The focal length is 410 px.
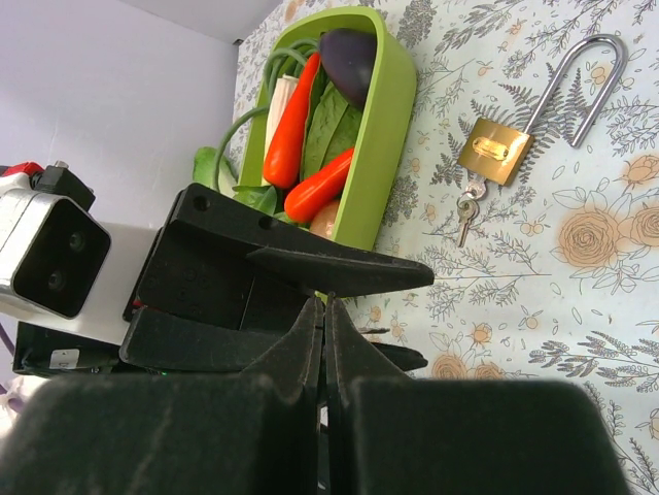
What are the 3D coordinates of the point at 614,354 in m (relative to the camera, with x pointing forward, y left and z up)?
(0.274, -0.195, -0.070)

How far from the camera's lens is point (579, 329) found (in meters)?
0.29

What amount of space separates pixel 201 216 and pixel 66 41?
2.712ft

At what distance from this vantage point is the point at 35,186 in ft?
0.51

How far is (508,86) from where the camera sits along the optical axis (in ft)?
1.17

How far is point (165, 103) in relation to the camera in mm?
866

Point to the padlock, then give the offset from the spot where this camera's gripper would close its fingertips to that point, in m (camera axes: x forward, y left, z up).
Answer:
(493, 152), offset (0.196, -0.142, 0.105)

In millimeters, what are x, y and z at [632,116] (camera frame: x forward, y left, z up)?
(278, -210, 94)

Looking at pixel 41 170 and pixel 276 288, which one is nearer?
pixel 41 170

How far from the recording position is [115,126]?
811mm

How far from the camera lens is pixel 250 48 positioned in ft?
2.80

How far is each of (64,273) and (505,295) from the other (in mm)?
315

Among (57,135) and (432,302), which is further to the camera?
(57,135)

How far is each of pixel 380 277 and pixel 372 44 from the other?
12.81 inches

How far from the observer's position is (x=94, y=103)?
789mm

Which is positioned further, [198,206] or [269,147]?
[269,147]

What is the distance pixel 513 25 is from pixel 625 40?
10.1 centimetres

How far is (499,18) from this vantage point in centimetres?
37.0
